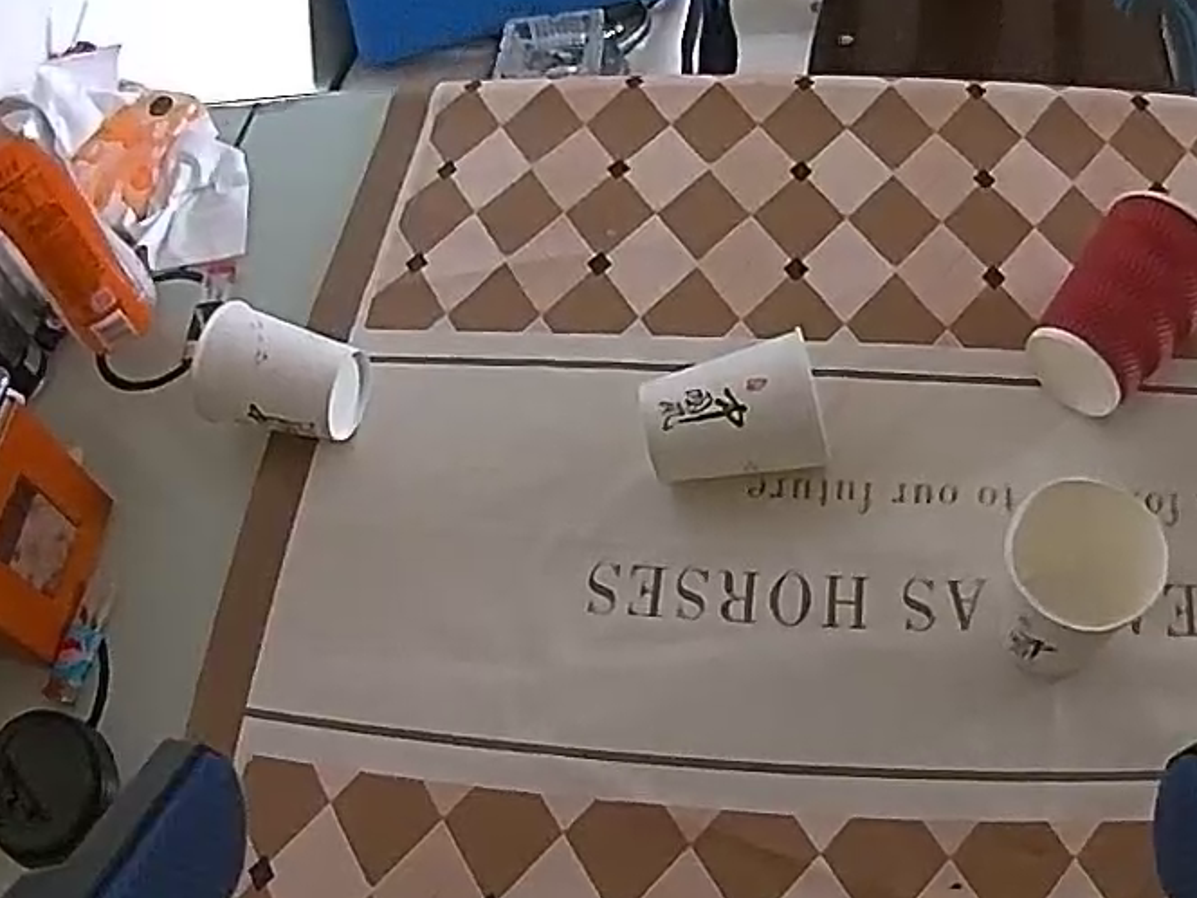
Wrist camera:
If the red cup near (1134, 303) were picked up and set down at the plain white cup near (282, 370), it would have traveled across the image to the left.
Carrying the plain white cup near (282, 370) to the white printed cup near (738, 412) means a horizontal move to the right in the frame.
